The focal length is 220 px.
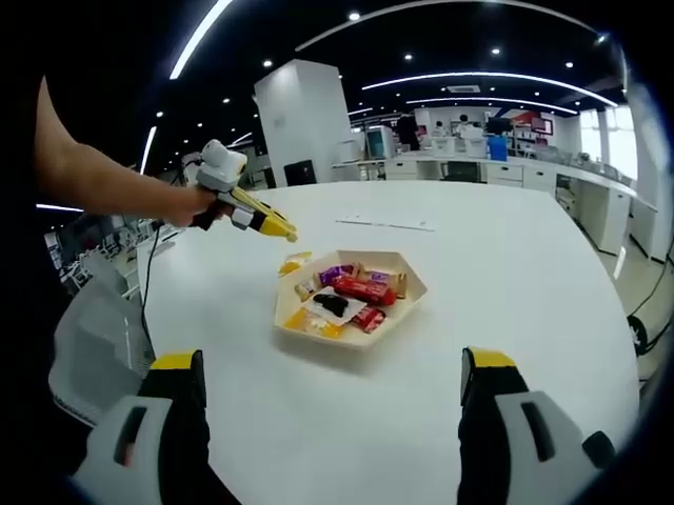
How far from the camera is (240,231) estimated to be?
2.583 ft

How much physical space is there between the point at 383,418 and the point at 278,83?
3.81m

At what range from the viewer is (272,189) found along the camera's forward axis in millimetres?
1684

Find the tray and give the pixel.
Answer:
(352, 339)

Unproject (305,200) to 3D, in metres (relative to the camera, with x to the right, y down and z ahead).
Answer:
(-0.130, -0.265, 1.039)

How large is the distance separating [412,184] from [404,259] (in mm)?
757

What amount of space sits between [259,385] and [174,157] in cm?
686.6

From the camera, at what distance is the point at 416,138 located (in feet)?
11.82

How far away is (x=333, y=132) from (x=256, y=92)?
1.60 meters

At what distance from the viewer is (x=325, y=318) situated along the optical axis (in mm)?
268

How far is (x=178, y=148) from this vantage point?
4.43 m

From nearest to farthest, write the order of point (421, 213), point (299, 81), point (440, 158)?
point (421, 213) → point (440, 158) → point (299, 81)

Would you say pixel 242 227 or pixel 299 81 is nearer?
pixel 242 227

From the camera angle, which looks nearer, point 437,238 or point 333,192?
point 437,238

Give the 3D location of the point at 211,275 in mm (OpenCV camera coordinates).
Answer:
(-307, 49, 500)

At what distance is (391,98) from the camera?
503.0cm

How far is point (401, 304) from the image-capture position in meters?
0.29

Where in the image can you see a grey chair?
(88, 337)

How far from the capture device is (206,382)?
218 millimetres
